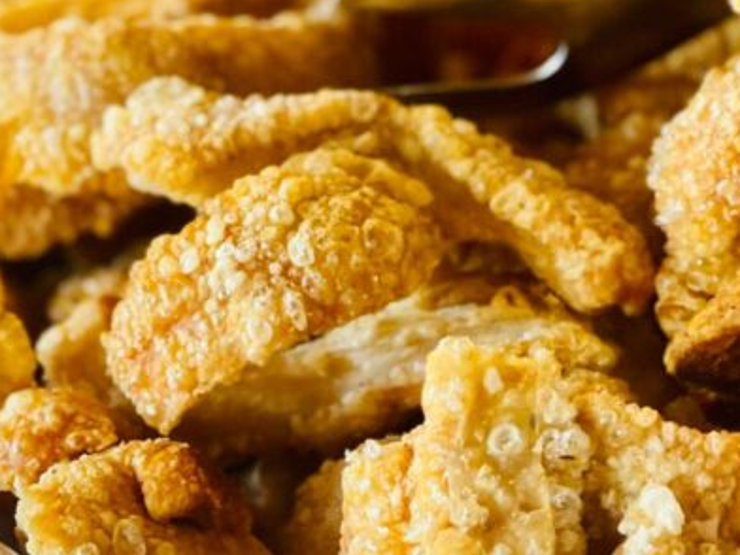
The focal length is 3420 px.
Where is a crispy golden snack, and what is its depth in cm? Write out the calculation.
Location: (406, 138)
Opposite edges: (114, 112), (642, 242)
Size in pixels = √((642 - 114)² + (242 - 112)²) = 544 px
Real size ≈ 7.6 cm
Depth = focal length · real size / size in pixels = 3420 · 7.6 / 544 = 47.8 cm
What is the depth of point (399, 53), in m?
0.54
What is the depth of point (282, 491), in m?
0.48
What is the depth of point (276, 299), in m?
0.45
